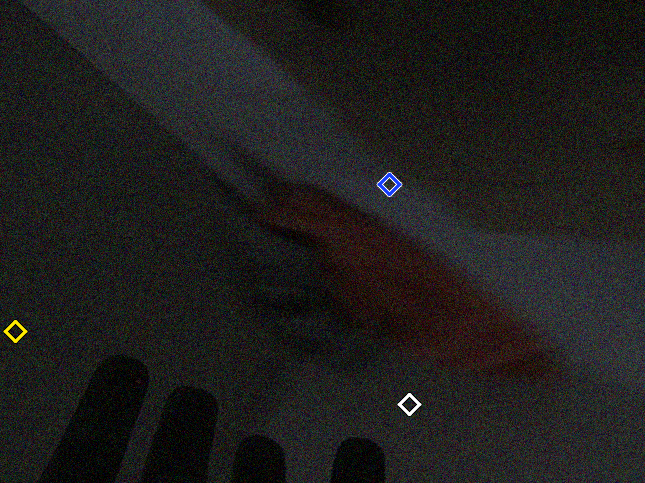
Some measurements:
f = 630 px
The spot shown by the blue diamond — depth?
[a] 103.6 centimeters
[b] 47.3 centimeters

[b] 47.3 centimeters

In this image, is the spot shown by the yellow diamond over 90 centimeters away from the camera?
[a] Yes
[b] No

[b] No

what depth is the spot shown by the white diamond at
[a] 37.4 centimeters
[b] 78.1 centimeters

[b] 78.1 centimeters

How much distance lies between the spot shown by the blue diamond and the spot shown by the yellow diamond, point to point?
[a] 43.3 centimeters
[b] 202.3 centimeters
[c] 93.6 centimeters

[a] 43.3 centimeters

